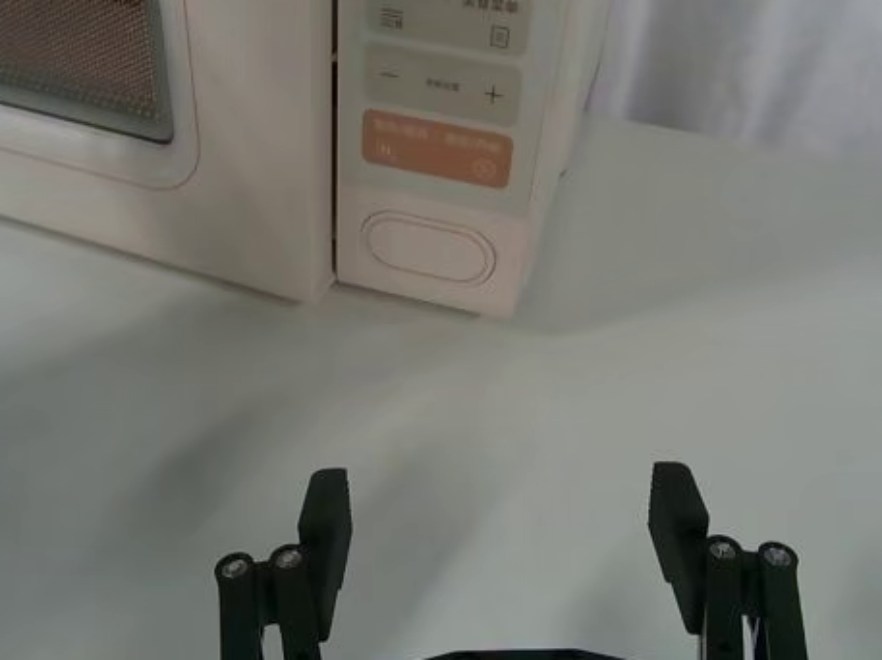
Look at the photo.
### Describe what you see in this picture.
A pale microwave with a control panel sits on a light, smooth surface, with two black gripper fingers in the foreground and whitish fabric in the upper right corner.

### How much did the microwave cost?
I can't tell its price from the picture.

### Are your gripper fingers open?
Yes, my gripper fingers are spread apart.

### What size is the wide oval button at pixel (429, 247) along its longest edge (centimetres)? Reply in plain English.
5.8 cm.

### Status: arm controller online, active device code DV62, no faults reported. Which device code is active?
Device code DV62.

